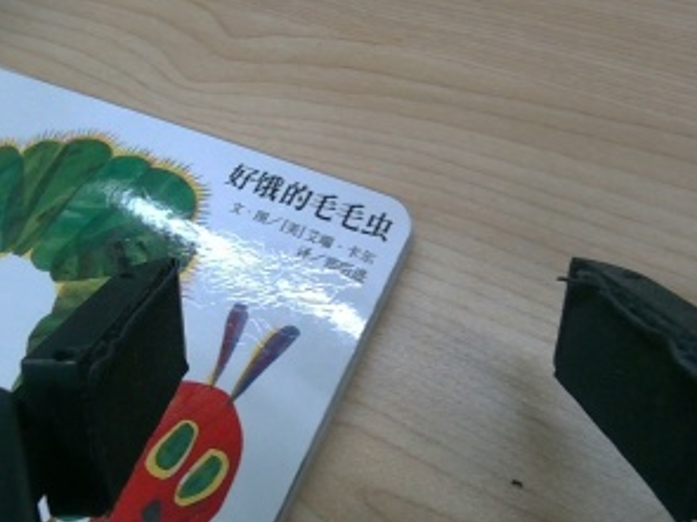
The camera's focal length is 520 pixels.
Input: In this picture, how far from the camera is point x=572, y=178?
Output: From where the picture was taken, point x=572, y=178 is about 14.8 cm away.
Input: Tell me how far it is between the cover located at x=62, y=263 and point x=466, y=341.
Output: In the real scene, the cover located at x=62, y=263 and point x=466, y=341 are separated by 11.5 cm, point to point.
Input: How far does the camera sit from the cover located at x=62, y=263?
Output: As far as I can tell, the cover located at x=62, y=263 is 14.4 cm from the camera.
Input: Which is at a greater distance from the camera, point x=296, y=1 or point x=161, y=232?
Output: Measured from the camera, the farther of point x=296, y=1 and point x=161, y=232 is point x=296, y=1.
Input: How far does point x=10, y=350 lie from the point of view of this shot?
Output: Looking through the camera, point x=10, y=350 is about 13.5 cm away.
